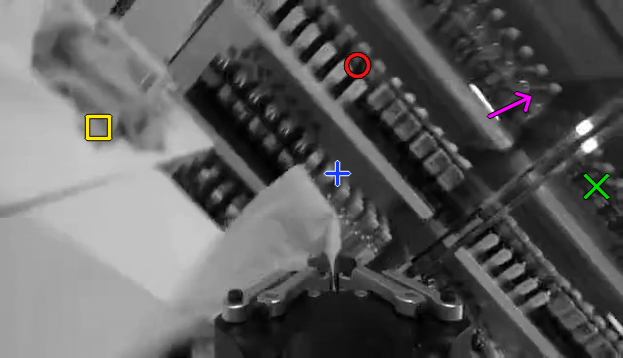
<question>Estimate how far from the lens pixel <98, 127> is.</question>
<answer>49.8 cm</answer>
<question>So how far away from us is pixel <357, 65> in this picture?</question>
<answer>104.5 cm</answer>
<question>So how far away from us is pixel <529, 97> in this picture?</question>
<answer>105.4 cm</answer>
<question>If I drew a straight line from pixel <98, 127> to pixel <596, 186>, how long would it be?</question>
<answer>144.7 cm</answer>
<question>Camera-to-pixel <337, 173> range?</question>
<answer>122.2 cm</answer>
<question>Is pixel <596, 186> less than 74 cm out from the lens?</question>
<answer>no</answer>
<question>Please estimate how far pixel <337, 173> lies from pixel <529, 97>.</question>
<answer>69.1 cm</answer>
